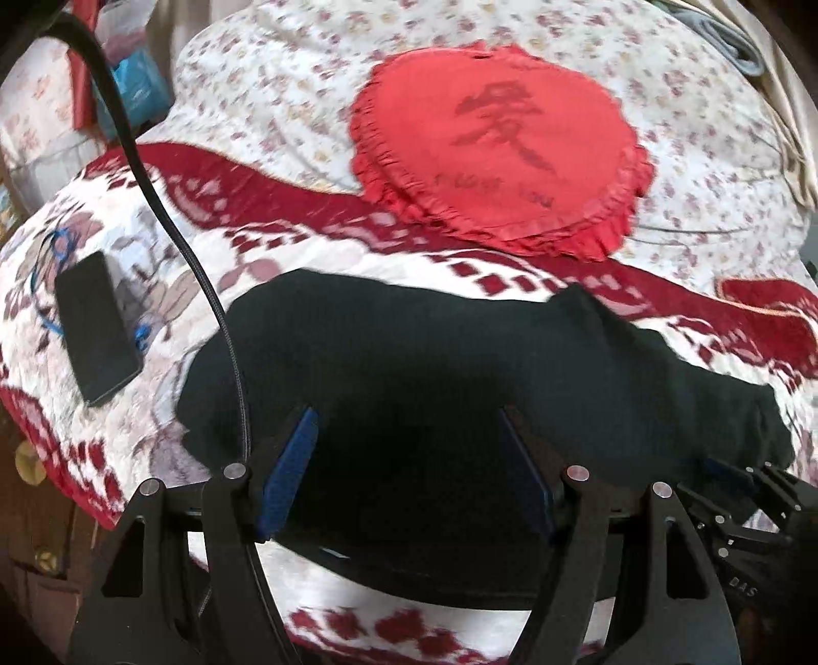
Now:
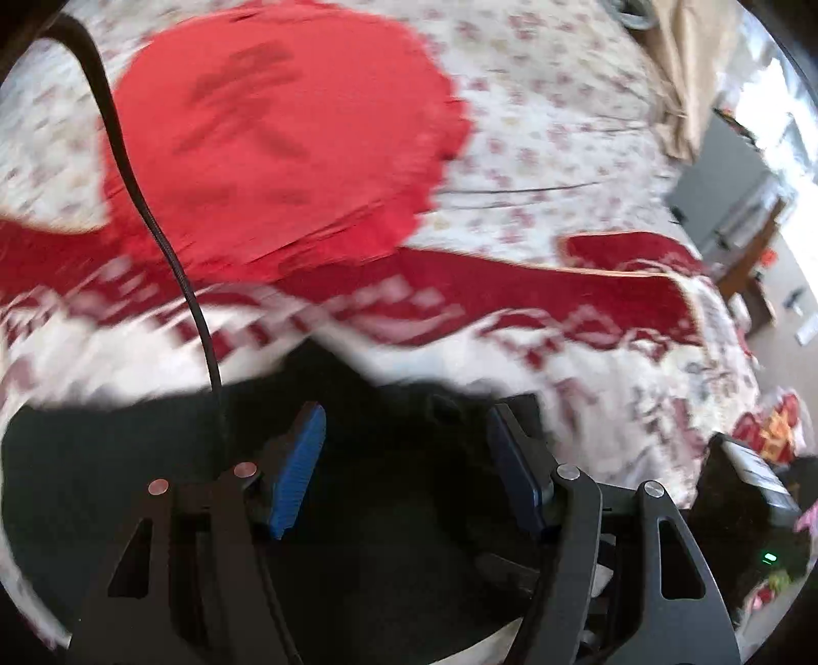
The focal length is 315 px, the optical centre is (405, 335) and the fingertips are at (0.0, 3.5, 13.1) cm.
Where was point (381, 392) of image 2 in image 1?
[634, 332]
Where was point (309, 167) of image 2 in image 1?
[555, 180]
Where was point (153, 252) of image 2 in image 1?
[421, 215]
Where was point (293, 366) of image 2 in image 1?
[561, 300]
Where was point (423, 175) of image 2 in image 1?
[624, 204]
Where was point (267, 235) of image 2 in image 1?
[521, 223]
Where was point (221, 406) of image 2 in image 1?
[515, 312]
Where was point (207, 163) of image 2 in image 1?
[478, 159]
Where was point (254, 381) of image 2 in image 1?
[537, 303]
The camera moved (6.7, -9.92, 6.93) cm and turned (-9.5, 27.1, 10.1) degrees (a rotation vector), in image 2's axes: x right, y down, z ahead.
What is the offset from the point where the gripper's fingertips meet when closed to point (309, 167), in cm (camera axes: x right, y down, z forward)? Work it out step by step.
Match in image 1: (555, 180)
Lens distortion: too large to triangulate
Estimated depth ≈ 23.0 cm
Right of the camera ≈ -8.1 cm
Down from the camera ≈ -14.2 cm
Offset = (right, down, depth) - fingertips = (-8.1, -14.2, 23.0) - (0.0, 3.5, 13.1) = (-8.1, -17.7, 9.9) cm
Between the fingers? no
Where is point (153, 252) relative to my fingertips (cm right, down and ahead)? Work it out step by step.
Match in image 1: (421, 215)
Lens distortion: too large to triangulate
Estimated depth ≈ 20.7 cm
Right of the camera ≈ -22.4 cm
Down from the camera ≈ -7.4 cm
Offset = (right, down, depth) - fingertips = (-22.4, -7.4, 20.7) - (0.0, 3.5, 13.1) = (-22.4, -10.9, 7.6) cm
Between the fingers? no
